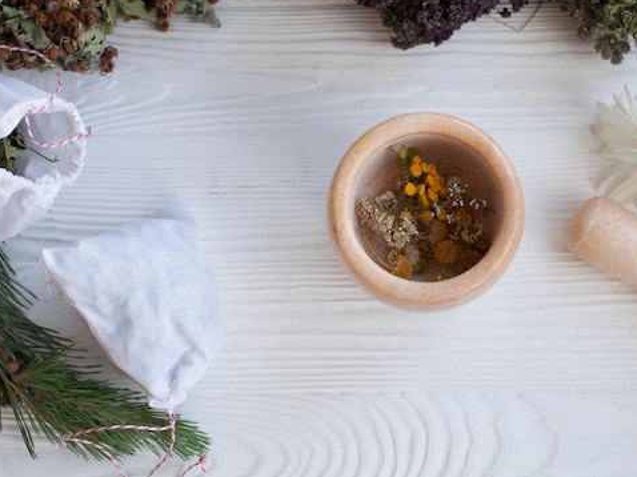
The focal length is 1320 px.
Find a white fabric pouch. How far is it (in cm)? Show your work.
Pixel: (145, 299)
Endpoints: (111, 232), (191, 387)
Size in pixels = √((191 − 111)² + (387 − 232)²) = 174 px
Actual size ≈ 8.7 cm
Depth = focal length × actual size ÷ size in pixels = 1320 × 8.7 ÷ 174 = 66.0 cm
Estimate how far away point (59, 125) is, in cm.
66.1
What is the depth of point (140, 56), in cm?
70.7
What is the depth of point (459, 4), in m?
0.67
